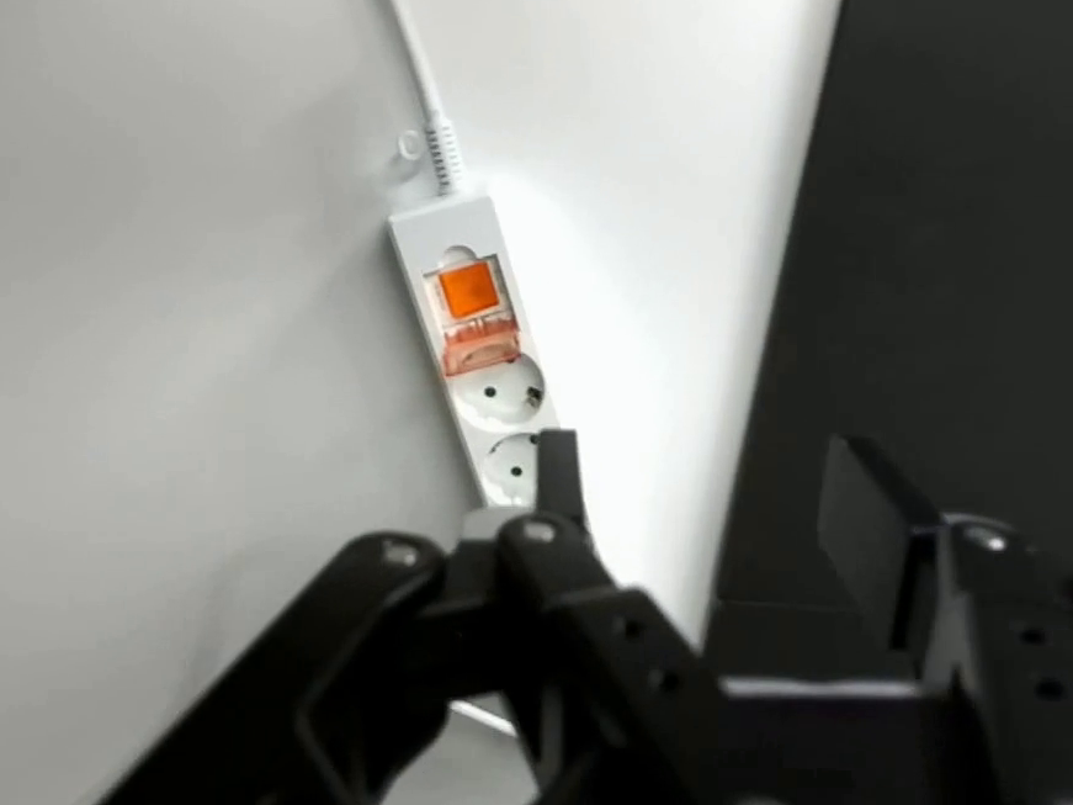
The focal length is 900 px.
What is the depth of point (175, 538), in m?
0.458
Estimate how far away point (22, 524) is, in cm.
45.2
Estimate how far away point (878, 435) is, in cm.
44.9
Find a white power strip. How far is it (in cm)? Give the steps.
Pixel: (450, 245)
Endpoints: (435, 368), (531, 336)
Size in the image = √((531 − 435)² + (368 − 336)²) = 101 px
Actual size ≈ 4.4 cm
Distance = focal length × actual size / size in the image = 900 × 4.4 / 101 = 39.2 cm
